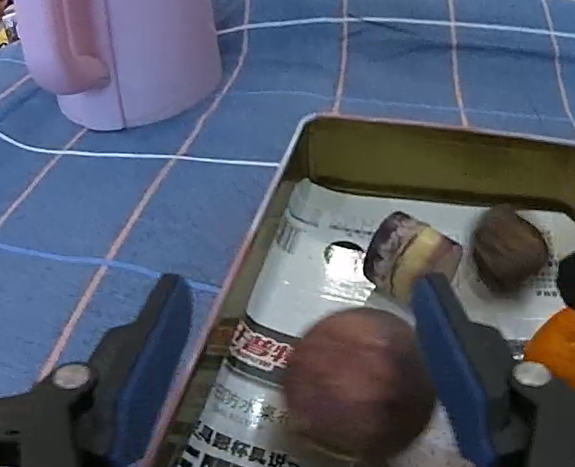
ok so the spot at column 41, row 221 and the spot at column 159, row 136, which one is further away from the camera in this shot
The more distant is the spot at column 159, row 136.

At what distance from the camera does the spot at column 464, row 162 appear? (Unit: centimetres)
About 21.9 centimeters from the camera.

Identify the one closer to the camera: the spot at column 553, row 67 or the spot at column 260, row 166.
Going with the spot at column 260, row 166.

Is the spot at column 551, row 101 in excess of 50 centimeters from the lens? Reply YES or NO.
NO.

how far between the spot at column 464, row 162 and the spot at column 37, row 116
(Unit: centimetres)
Roughly 30.2 centimeters in a straight line.

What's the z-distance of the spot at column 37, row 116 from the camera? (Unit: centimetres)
Somewhere near 31.8 centimeters.

